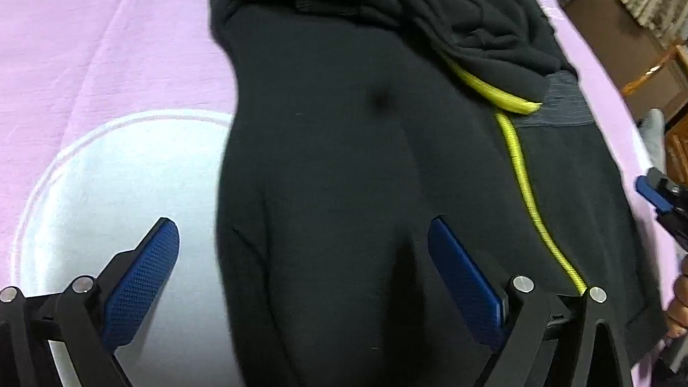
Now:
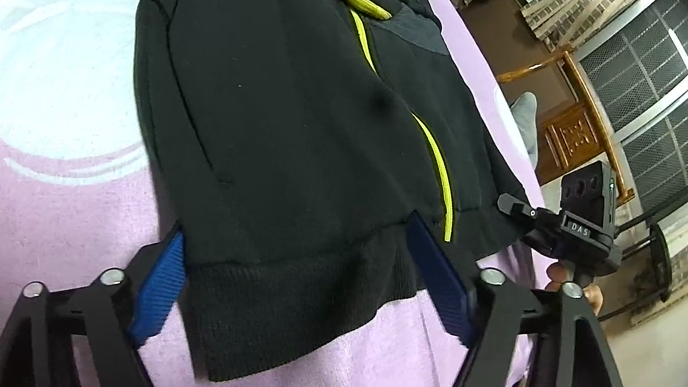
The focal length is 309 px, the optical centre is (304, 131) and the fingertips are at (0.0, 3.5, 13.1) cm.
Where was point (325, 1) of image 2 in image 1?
[468, 115]
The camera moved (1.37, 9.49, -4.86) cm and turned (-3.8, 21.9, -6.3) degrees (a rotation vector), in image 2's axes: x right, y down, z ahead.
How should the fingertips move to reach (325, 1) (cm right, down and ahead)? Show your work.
Match in image 1: (468, 115)
Lens distortion: too large to triangulate
Estimated depth ≈ 23.6 cm
Right of the camera ≈ 1.8 cm
Down from the camera ≈ -10.6 cm
From the fingertips = (right, down, depth) - fingertips = (1.8, -10.6, 23.6) - (0.0, 3.5, 13.1) = (1.8, -14.1, 10.5) cm
Between the fingers? no
